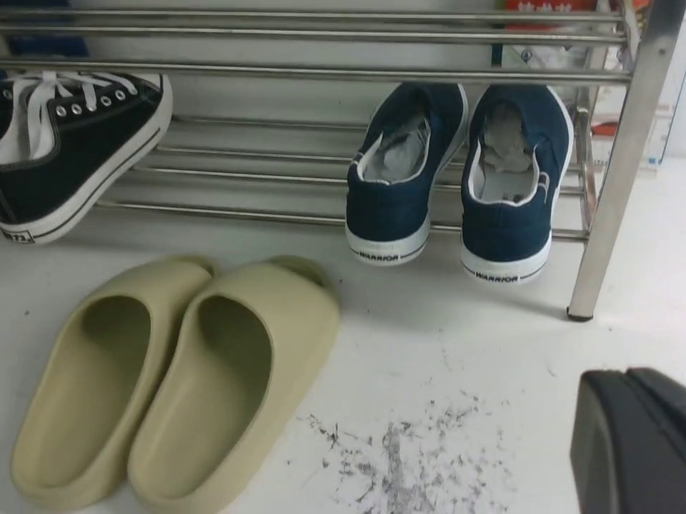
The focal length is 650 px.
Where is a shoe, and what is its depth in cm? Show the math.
Location: (417, 129)
Edge pixels: (357, 153), (434, 182)
Apparent size = √((434 − 357)² + (182 − 153)²) = 82 px
Physical size ≈ 6.7 cm
Depth = focal length × physical size ÷ apparent size = 650 × 6.7 ÷ 82 = 53.1 cm
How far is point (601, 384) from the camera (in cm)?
11.0
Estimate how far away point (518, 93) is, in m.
0.552
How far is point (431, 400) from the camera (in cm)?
51.9
